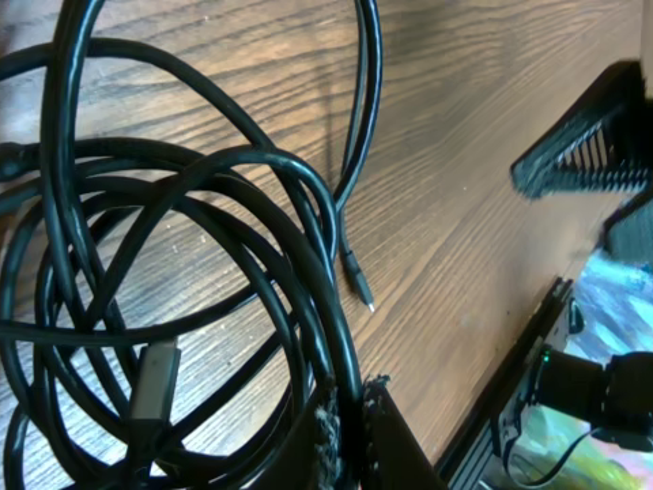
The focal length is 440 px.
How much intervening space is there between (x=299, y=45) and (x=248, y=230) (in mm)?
139

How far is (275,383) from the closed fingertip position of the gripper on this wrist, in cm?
15.1

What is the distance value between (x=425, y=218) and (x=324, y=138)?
11.4 centimetres

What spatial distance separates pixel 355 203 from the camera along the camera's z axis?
25.8 centimetres

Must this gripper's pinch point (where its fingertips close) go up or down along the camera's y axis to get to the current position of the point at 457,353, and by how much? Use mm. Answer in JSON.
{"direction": "down", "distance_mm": 63}

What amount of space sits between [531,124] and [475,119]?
0.120 m

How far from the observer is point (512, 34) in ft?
1.193

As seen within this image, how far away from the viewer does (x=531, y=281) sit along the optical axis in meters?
0.498

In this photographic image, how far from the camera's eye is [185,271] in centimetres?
19.0

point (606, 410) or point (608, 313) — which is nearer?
point (606, 410)

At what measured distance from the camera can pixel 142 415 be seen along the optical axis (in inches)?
4.32

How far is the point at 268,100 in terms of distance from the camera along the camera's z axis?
8.02 inches

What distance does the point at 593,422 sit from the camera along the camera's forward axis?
0.396 m

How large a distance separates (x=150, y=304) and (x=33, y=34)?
0.098m

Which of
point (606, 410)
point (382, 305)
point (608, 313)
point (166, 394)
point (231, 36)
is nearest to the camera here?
point (166, 394)

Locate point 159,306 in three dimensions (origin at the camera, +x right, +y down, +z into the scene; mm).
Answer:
(-67, 25, 184)

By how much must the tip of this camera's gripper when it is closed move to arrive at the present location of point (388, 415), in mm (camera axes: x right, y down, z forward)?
(4, -5, -21)

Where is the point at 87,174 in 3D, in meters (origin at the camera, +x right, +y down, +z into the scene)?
(-0.061, -0.018, 0.118)

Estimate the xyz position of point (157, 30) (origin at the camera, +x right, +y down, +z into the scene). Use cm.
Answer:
(-6.1, -7.8, 16.5)

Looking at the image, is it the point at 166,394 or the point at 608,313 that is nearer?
the point at 166,394

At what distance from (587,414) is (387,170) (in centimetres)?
32.5

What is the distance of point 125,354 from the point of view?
12.4cm

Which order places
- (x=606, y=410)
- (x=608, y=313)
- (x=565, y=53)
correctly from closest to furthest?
(x=606, y=410) < (x=565, y=53) < (x=608, y=313)

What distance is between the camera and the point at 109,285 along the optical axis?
11.2 centimetres

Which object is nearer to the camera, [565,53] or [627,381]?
[627,381]

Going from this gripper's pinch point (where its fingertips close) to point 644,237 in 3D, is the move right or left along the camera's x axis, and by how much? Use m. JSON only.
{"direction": "right", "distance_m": 0.095}

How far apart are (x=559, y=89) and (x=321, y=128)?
1.193 ft
